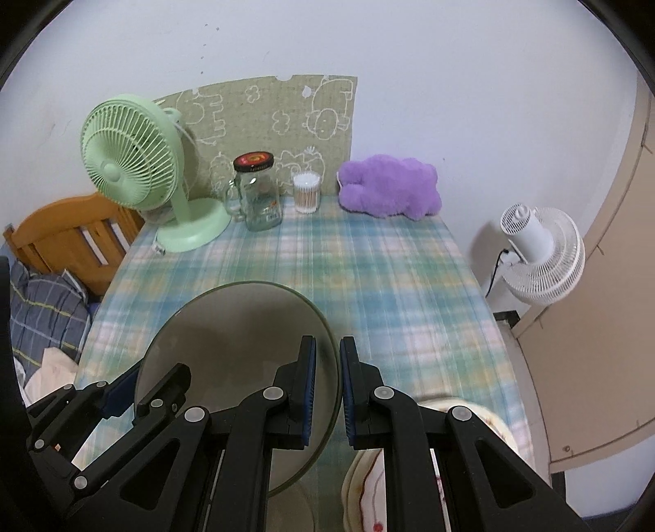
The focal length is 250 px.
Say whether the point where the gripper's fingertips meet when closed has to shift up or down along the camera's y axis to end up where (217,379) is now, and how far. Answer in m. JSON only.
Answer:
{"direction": "down", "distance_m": 0.033}

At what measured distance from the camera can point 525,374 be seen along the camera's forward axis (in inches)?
37.10

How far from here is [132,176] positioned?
0.852 feet

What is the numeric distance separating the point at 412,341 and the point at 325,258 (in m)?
0.20

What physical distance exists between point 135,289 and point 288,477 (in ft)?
1.44

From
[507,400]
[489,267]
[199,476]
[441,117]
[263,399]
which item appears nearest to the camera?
[199,476]

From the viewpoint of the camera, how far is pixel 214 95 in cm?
36.3

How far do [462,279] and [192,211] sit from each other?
21.95 inches

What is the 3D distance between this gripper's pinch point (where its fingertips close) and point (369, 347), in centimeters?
20.5

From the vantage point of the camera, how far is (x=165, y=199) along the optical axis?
1.095 feet

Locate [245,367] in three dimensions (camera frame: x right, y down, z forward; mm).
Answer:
(-55, 60, 160)

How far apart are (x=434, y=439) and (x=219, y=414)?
0.07 m

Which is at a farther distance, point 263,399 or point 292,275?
point 292,275

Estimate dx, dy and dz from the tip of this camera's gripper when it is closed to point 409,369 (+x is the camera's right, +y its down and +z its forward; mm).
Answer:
(108, 79, 169)

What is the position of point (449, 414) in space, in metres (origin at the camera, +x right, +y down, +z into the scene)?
(0.040, 0.043, 0.066)

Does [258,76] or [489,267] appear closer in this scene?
[258,76]

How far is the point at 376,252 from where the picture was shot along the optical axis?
1.440 ft

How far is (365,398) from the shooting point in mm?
77

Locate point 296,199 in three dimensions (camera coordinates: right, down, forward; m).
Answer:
(-0.059, -0.164, 0.492)

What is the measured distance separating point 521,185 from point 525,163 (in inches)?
3.07

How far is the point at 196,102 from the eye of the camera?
0.36 metres

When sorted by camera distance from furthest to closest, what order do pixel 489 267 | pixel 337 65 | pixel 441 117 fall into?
pixel 489 267 > pixel 441 117 > pixel 337 65

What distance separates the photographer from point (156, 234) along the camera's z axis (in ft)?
1.52

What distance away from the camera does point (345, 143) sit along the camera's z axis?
0.47 meters

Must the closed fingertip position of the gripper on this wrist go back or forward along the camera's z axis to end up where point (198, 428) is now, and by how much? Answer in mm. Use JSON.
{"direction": "back", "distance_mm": 69}

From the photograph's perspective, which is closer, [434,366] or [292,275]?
[434,366]

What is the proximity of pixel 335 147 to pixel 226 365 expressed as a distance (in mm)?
476
